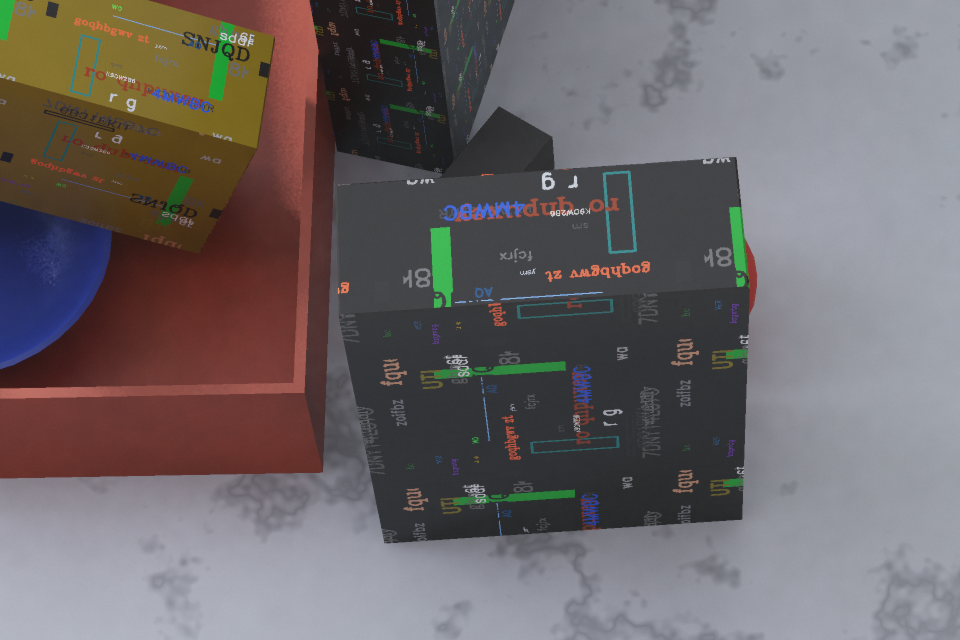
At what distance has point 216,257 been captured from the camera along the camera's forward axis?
142.2 cm

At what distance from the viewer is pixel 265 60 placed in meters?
1.354

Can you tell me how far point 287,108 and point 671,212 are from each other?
0.321m

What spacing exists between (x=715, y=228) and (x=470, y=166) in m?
0.247

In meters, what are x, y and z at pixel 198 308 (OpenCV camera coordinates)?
(-0.126, -0.005, 1.409)

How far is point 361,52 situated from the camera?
1367 mm

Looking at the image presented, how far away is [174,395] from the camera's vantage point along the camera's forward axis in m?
1.307

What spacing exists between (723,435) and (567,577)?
0.355 ft

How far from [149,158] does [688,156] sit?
0.834 ft

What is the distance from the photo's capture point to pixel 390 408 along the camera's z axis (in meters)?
1.241

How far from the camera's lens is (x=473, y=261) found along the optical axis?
3.879 ft

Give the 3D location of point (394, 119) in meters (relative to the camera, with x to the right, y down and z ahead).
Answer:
(-0.038, -0.090, 1.409)

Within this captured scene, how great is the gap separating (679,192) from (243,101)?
9.25 inches

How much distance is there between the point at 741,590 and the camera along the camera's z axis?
1330mm

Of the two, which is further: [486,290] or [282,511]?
[282,511]

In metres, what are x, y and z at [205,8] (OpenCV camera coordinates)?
(-0.130, -0.148, 1.489)

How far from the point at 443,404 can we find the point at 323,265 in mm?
169

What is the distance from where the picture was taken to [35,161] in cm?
135.5

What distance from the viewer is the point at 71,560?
135.6cm

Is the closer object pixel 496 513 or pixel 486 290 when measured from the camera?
pixel 486 290
